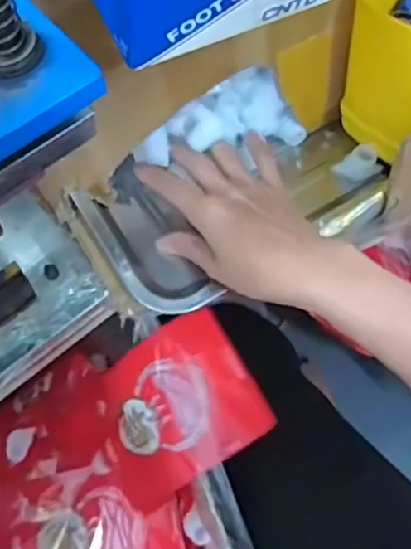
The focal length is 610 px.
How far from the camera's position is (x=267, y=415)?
54.4cm

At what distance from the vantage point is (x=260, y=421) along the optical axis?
0.540 m

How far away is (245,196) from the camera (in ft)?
1.387

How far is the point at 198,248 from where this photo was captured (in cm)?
43.7

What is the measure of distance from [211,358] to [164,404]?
0.186 feet

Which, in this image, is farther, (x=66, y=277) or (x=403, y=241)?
(x=403, y=241)

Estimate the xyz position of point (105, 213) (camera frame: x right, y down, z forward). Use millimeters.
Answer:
(-79, -49, 474)

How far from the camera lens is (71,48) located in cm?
26.4

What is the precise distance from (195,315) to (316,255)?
0.188 m

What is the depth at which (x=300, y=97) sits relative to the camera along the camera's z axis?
0.483 meters

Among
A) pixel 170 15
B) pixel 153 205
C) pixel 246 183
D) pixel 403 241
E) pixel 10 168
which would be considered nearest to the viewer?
pixel 170 15

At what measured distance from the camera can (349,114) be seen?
1.635 feet

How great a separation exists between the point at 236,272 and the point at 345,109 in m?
0.184

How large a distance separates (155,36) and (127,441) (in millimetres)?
402

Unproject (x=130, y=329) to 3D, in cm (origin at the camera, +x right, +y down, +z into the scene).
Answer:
(-7.1, 4.9, 57.8)

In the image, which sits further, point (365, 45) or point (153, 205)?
point (153, 205)

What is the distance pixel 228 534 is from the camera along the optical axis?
0.527 metres

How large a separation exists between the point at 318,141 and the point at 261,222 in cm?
15.4

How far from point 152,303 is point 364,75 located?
0.235 m

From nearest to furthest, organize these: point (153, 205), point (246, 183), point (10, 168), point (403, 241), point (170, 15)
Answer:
point (170, 15), point (10, 168), point (246, 183), point (153, 205), point (403, 241)

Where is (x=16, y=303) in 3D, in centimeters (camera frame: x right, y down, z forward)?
(-13.9, 2.1, 44.2)

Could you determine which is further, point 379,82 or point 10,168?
point 379,82

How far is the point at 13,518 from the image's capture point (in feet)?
2.039
